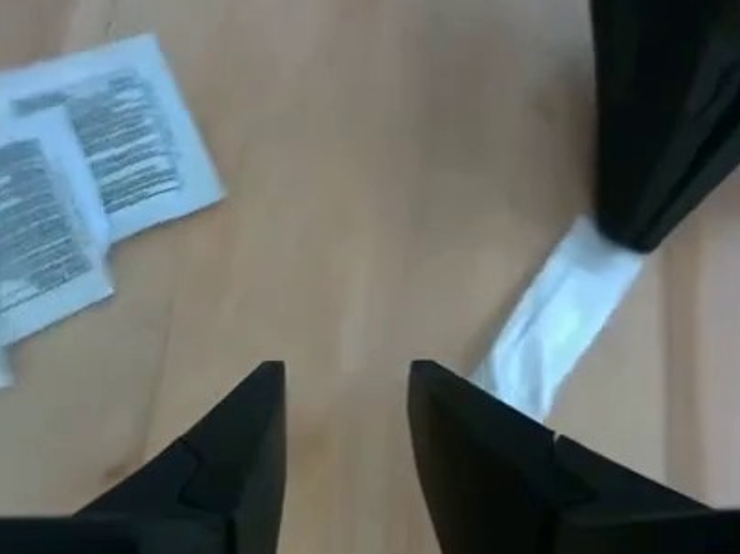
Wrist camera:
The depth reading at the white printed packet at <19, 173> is 158 millimeters.
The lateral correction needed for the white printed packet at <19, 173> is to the left.
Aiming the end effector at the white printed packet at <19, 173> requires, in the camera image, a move up.
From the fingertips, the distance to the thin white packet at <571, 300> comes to 83 millimeters.
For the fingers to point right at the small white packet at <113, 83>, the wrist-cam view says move up.
